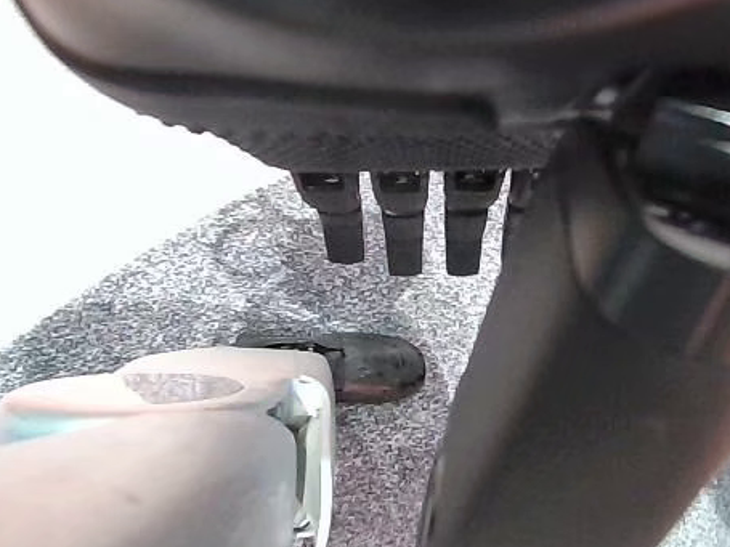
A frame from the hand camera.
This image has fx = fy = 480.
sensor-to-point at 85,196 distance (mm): 492
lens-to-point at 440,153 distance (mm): 76
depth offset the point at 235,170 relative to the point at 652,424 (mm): 441
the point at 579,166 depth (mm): 60
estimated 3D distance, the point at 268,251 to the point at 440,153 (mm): 430
